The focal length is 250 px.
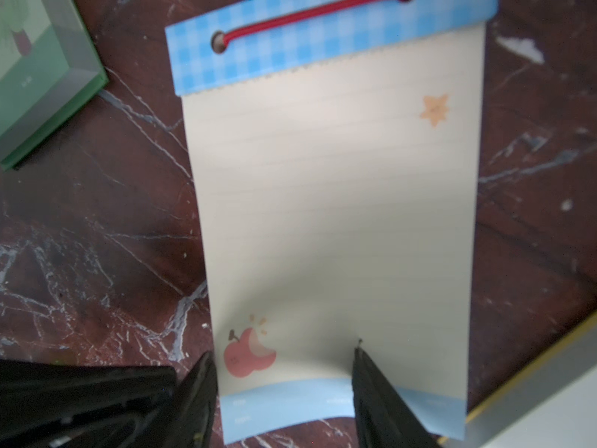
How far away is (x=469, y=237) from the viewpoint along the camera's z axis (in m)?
0.088

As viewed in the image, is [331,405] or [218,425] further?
[218,425]

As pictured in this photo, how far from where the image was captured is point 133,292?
0.134 metres

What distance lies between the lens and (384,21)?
2.70 inches

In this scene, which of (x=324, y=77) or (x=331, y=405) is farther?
(x=331, y=405)

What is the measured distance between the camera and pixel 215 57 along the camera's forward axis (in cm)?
7.8

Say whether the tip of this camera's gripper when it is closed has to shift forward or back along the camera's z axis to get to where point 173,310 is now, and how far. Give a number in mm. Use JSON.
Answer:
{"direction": "forward", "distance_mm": 35}

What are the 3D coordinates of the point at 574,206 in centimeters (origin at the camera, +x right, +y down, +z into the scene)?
(8.6, -0.5, 8.5)

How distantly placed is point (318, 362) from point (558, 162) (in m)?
0.102

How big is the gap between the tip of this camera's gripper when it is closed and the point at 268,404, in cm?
2.9

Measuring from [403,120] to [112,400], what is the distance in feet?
0.402

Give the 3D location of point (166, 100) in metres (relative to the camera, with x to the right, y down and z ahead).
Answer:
(-0.057, -0.050, 0.104)

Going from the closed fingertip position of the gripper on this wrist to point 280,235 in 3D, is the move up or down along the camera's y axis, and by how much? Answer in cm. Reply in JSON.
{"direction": "up", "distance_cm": 4.6}

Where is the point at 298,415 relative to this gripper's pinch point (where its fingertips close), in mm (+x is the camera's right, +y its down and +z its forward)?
(5, 28, 15)

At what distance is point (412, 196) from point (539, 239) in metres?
0.046

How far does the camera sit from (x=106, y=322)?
144 mm

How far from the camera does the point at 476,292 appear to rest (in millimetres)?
97

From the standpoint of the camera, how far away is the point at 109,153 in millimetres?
117

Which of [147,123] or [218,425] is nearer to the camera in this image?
[147,123]

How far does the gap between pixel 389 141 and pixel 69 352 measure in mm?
223

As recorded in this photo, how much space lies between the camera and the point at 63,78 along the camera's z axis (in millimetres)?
97

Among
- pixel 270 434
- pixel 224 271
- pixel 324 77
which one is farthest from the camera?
pixel 270 434

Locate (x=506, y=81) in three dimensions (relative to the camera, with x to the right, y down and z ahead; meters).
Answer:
(0.063, -0.041, 0.081)

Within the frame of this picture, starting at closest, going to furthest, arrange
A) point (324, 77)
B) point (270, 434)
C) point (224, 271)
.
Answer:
point (324, 77) → point (224, 271) → point (270, 434)

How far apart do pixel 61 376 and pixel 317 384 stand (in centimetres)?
8.9

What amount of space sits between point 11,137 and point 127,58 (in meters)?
0.074

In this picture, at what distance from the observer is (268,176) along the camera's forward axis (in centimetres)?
9.0
